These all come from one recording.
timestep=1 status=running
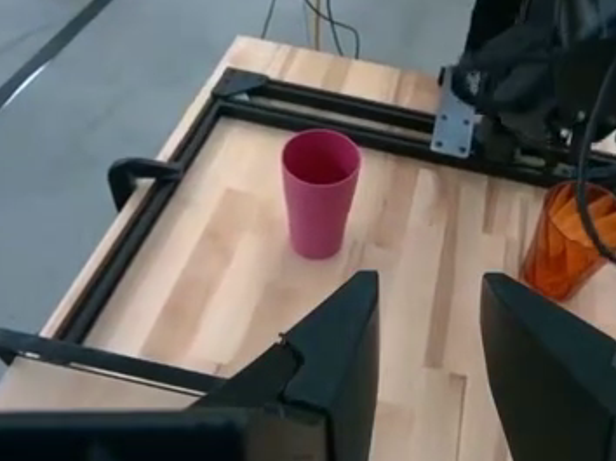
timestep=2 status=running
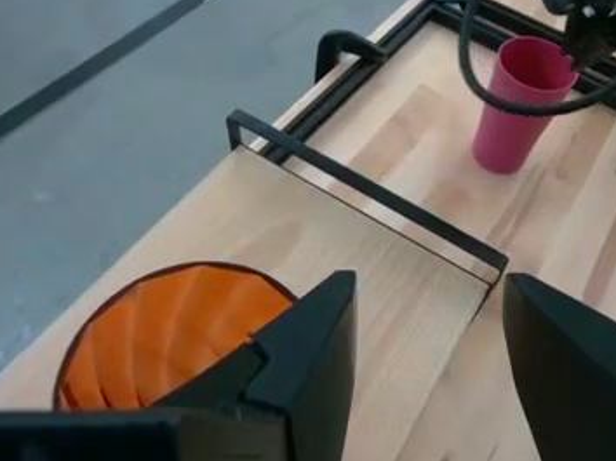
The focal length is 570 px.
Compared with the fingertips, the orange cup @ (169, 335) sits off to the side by 10 cm to the left.
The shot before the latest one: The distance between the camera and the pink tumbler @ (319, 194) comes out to 53 cm.
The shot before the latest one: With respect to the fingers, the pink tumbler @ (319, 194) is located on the left.
